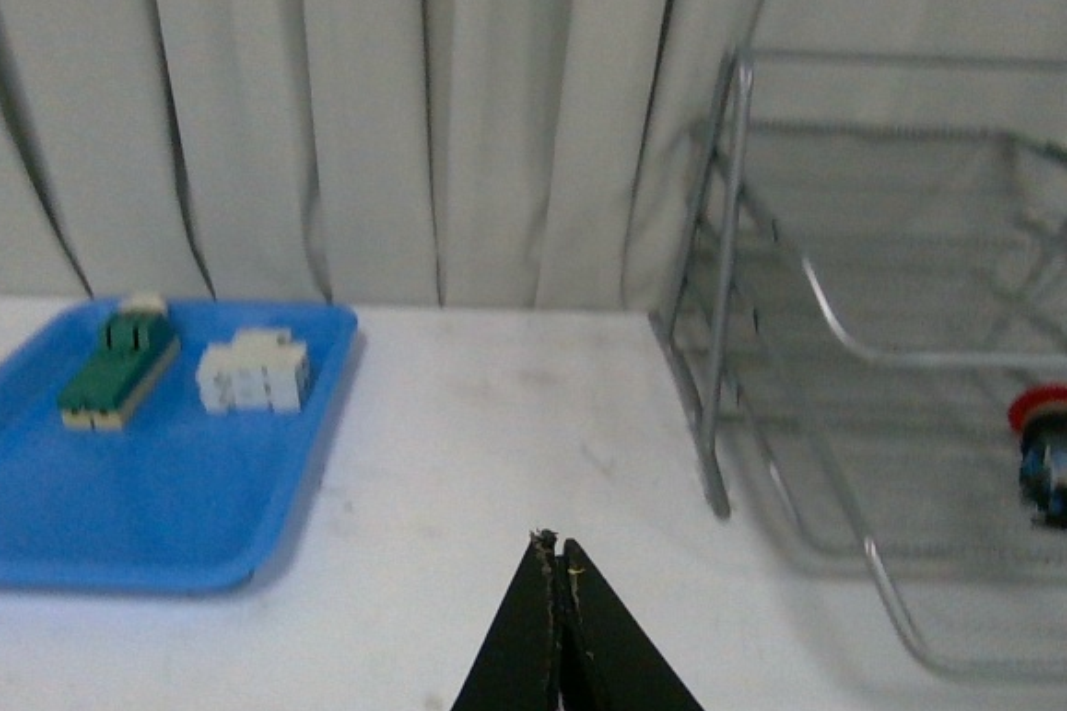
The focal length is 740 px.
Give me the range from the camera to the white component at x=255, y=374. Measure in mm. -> 568 mm
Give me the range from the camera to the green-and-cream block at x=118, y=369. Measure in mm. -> 580 mm
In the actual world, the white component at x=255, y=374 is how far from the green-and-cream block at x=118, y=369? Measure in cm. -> 11.3 cm
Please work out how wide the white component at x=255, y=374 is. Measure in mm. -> 84 mm
